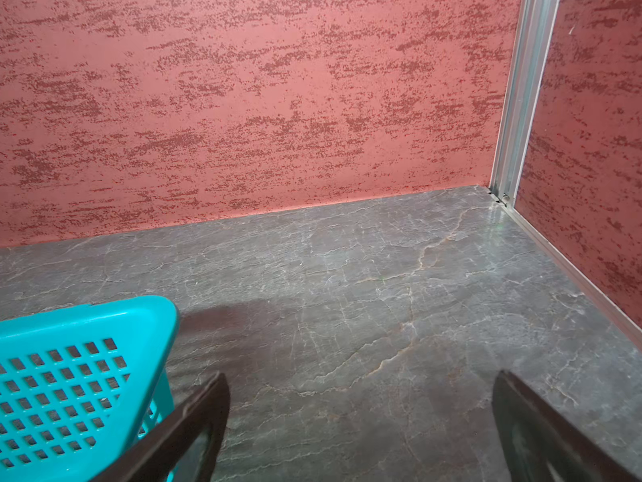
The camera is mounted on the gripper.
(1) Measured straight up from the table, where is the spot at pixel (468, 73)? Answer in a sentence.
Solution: Relative to the table, the height of the spot at pixel (468, 73) is 6.1 inches.
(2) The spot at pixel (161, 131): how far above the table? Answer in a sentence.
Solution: Measured up from the table, the spot at pixel (161, 131) is at 5.4 inches.
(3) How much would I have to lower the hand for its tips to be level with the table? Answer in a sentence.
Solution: To bring its tips level with the table, the hand must descend 4.7 inches.
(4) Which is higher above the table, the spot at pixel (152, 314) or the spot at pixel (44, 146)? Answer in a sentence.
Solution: The one that's higher is the spot at pixel (44, 146).
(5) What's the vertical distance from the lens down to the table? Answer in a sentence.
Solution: The lens's height over the table is 8.4 inches.
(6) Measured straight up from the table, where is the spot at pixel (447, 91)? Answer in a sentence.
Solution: Measured up from the table, the spot at pixel (447, 91) is at 5.4 inches.
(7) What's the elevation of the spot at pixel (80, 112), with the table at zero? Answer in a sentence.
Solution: The spot at pixel (80, 112) is 6.9 inches above the table.
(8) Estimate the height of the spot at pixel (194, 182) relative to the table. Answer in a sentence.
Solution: Measured up from the table, the spot at pixel (194, 182) is at 2.2 inches.
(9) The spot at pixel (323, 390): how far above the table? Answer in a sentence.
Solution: The spot at pixel (323, 390) is 0.0 inches above the table.
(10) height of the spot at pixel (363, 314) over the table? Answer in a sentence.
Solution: The spot at pixel (363, 314) is 0.0 inches above the table.
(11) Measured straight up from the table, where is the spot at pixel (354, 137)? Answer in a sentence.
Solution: Measured up from the table, the spot at pixel (354, 137) is at 3.6 inches.
